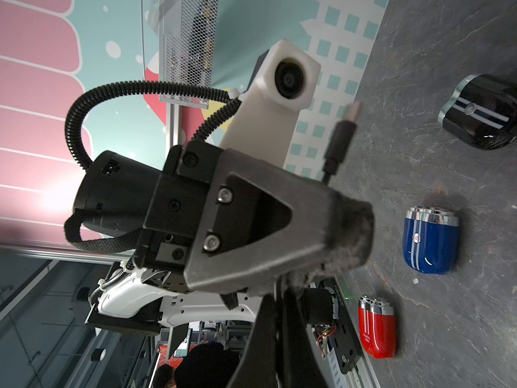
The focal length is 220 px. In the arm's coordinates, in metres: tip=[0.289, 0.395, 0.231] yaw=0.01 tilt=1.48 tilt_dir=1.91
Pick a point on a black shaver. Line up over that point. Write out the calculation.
Black shaver: at (484, 111)
Going straight down, the gripper lands: right of the image
Offset right in the image ≈ 0.057 m (measured in the arm's xy plane; from this camera angle, the point appears left of the landing spot)
Offset up in the image ≈ 0.158 m
Image right, in the arm's axes = (cos(yaw), sin(yaw)) = (cos(0.01), sin(0.01)) = (1.000, 0.010)
Image up, in the arm's axes = (-sin(yaw), cos(yaw)) = (-0.010, 1.000)
Move = offset right * image right + offset up * image up = 0.057 * (1.000, 0.010) + 0.158 * (-0.010, 1.000) = (0.055, 0.159) m
Target = tip + move = (0.289, 0.395) + (0.055, 0.159) = (0.344, 0.554) m
Length of the move = sqrt(0.055^2 + 0.159^2) = 0.168 m
Lined up before moving (within 0.02 m)? 0.168 >= 0.02, so no
